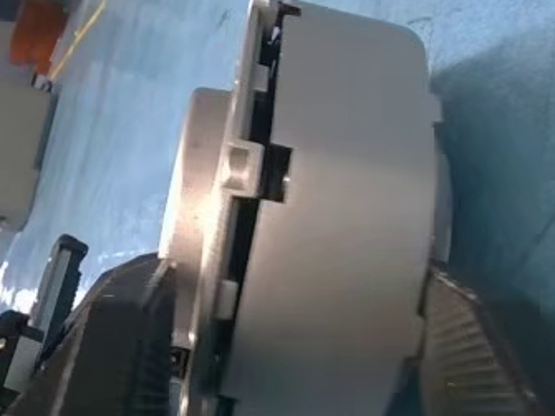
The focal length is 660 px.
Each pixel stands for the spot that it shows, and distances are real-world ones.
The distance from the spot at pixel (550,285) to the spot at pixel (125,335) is 0.068 meters.
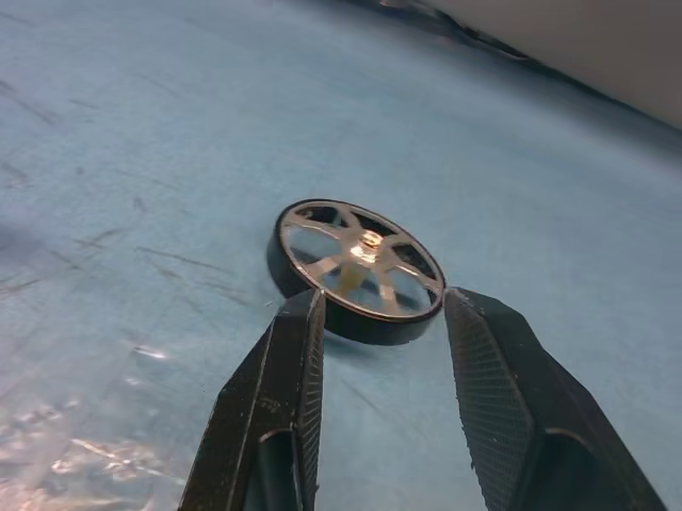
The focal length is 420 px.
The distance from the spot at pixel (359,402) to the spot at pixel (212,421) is 0.122 meters.
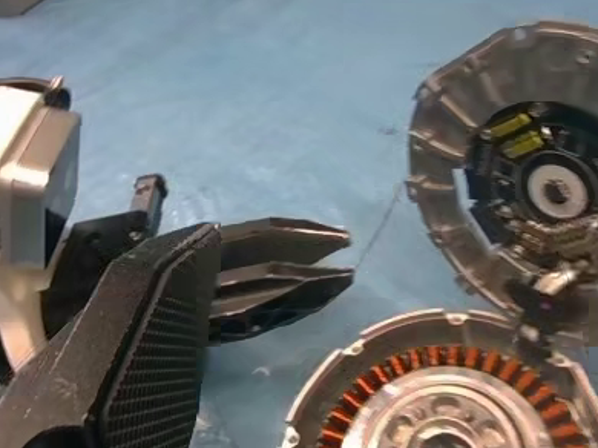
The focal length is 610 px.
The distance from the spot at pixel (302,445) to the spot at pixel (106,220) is 0.105 meters.
